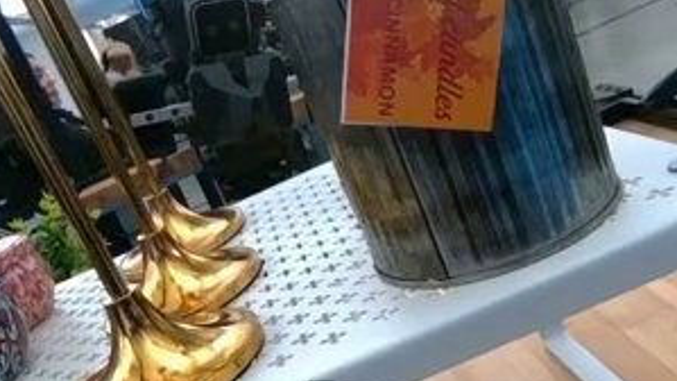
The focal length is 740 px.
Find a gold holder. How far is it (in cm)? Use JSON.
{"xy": [175, 359], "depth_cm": 21.0}
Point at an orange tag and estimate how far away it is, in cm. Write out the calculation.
Location: (426, 23)
Edge pixels: (348, 6), (504, 16)
Size in the image = sqrt((504 - 348)**2 + (16 - 6)**2) = 156 px
Real size ~ 3.5 cm
Distance from the camera = focal length * real size / size in the image = 740 * 3.5 / 156 = 16.6 cm
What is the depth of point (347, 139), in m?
0.196
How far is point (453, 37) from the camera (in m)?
0.163
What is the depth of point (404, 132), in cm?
18.3
